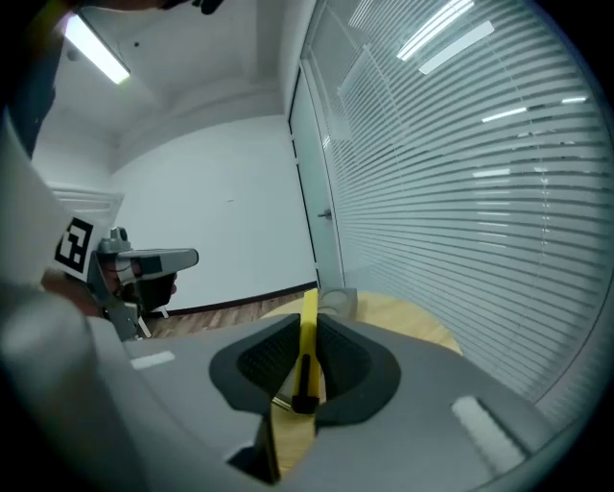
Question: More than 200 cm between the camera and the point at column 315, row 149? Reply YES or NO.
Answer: NO.

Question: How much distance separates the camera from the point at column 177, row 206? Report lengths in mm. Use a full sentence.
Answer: The point at column 177, row 206 lies at roughly 1456 mm from the camera.

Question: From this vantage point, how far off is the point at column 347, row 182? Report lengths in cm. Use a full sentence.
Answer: The distance from the camera to the point at column 347, row 182 is 71.3 cm.

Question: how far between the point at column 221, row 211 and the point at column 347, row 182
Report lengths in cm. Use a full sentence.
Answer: Between the point at column 221, row 211 and the point at column 347, row 182, the distance is 155.6 cm.

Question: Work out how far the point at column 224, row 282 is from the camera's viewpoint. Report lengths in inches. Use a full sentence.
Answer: The depth of the point at column 224, row 282 is 69.4 in.

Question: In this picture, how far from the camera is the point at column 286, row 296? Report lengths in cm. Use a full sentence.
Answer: Looking through the camera, the point at column 286, row 296 is about 195.6 cm away.

